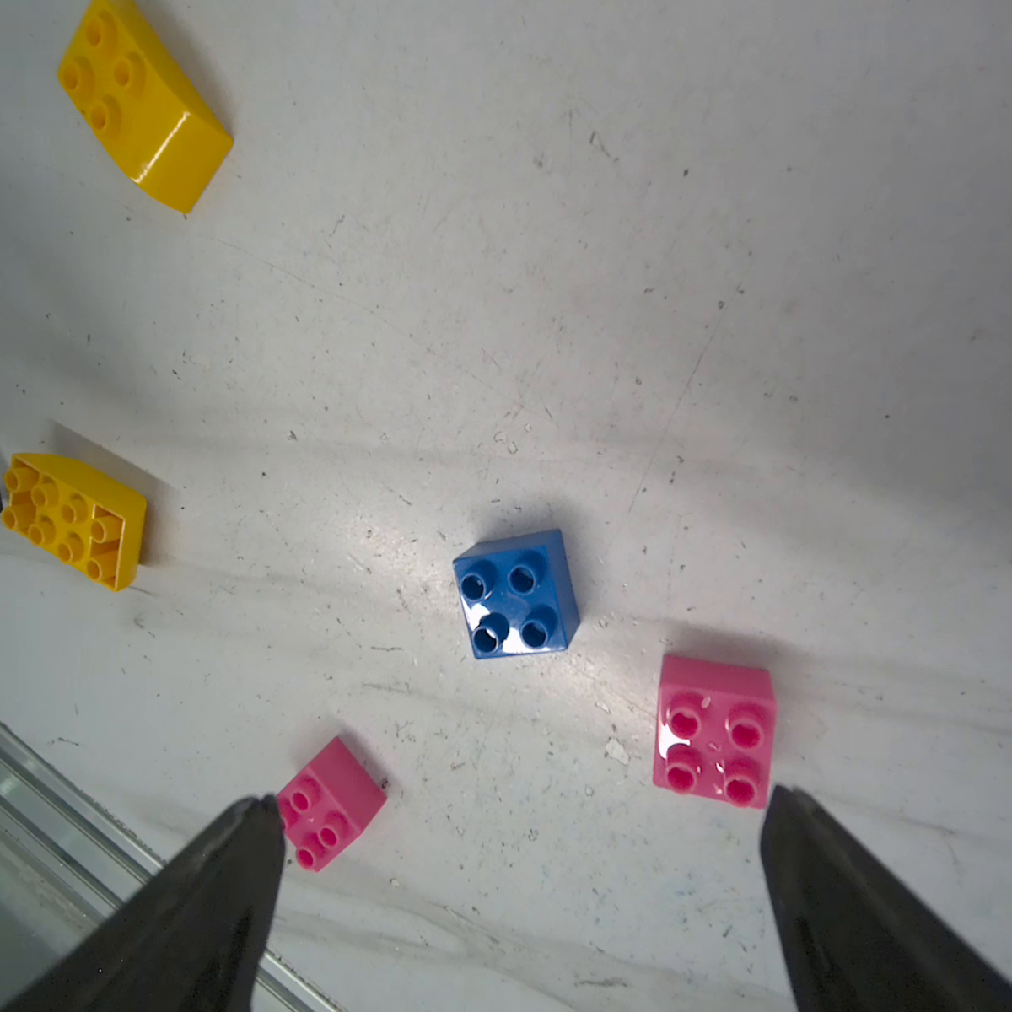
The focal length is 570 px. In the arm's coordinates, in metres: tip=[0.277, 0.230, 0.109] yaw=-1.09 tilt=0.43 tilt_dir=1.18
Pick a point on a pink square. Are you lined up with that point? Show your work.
Pink square: pixel (716, 732)
Spot straight below the gripper: (605, 628)
Gap right in the picture ≈ 0.035 m
Gap up in the picture ≈ -0.019 m
Picture right, in the arm's axes = (cos(yaw), sin(yaw)) = (cos(-1.09), sin(-1.09)) = (0.462, -0.887)
Picture up, in the arm's axes = (-sin(yaw), cos(yaw)) = (0.887, 0.462)
Move = gap right · picture right + gap up · picture up = 0.035 · (0.462, -0.887) + (-0.019) · (0.887, 0.462) = (-0.001, -0.040) m
New position = tip + move = (0.277, 0.230) + (-0.001, -0.040) = (0.276, 0.190) m
Length of the move = √((-0.001)² + (-0.040)²) = 0.040 m
Lined up (within 0.02 m)? 0.040 ≥ 0.02, so no
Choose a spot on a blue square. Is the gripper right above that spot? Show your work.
Blue square: pixel (517, 594)
Spot straight below the gripper: (605, 628)
Gap right in the picture ≈ -0.023 m
Gap up in the picture ≈ 0.014 m
Picture right, in the arm's axes = (cos(yaw), sin(yaw)) = (cos(-1.09), sin(-1.09)) = (0.462, -0.887)
Picture up, in the arm's axes = (-sin(yaw), cos(yaw)) = (0.887, 0.462)
Move = gap right · picture right + gap up · picture up = -0.023 · (0.462, -0.887) + 0.014 · (0.887, 0.462) = (0.002, 0.027) m
New position = tip + move = (0.277, 0.230) + (0.002, 0.027) = (0.279, 0.257) m
Length of the move = √(0.002² + 0.027²) = 0.027 m
Lined up (within 0.02 m)? 0.027 ≥ 0.02, so no
